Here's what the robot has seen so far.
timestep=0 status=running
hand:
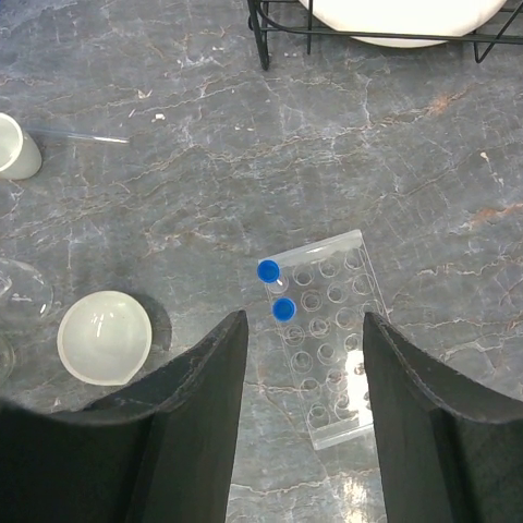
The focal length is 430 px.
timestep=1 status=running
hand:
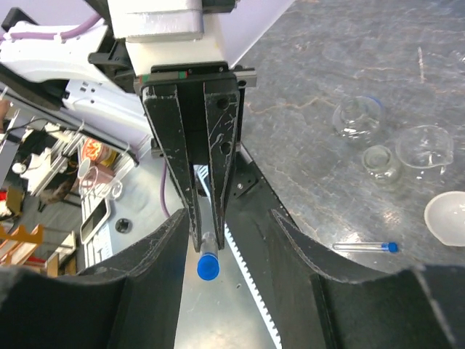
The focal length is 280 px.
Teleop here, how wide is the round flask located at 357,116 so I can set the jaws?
3.2 inches

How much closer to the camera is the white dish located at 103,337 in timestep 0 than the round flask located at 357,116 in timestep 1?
6.6 inches

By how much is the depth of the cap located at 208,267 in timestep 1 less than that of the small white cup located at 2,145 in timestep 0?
6.0 inches

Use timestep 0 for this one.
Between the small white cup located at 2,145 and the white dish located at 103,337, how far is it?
6.5 inches

